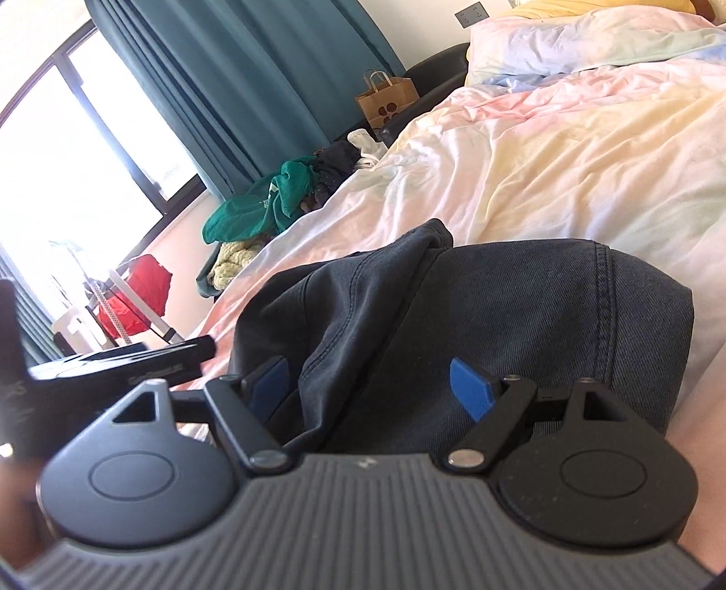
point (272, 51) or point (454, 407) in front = point (454, 407)
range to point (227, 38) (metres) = 1.3
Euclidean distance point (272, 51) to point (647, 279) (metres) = 1.9
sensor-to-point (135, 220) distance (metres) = 1.5
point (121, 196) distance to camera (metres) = 1.5
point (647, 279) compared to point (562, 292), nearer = point (647, 279)
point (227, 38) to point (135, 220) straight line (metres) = 1.1
